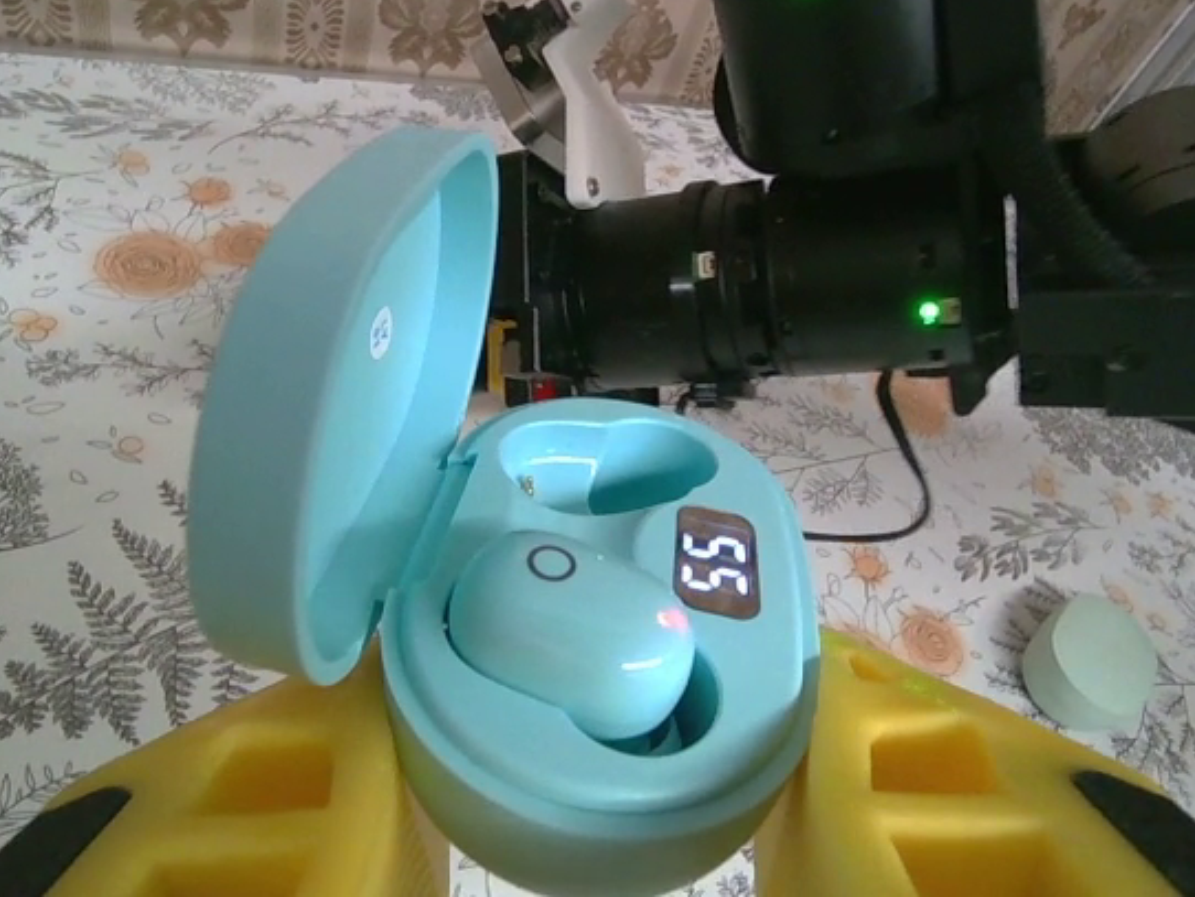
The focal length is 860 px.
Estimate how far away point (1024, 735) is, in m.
0.067
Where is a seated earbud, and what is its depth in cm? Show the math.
Location: (578, 638)
Opposite edges: (464, 568), (683, 691)
Span in pixels = sqrt((683 - 464)**2 + (691 - 568)**2) = 251 px
Physical span ~ 2.1 cm
Distance = focal length * physical span / span in pixels = 860 * 2.1 / 251 = 7.2 cm
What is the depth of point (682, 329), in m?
0.233
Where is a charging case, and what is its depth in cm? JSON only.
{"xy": [596, 776], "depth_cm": 6.1}
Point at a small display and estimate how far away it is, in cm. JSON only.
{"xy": [717, 563], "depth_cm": 8.4}
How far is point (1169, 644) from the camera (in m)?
0.384
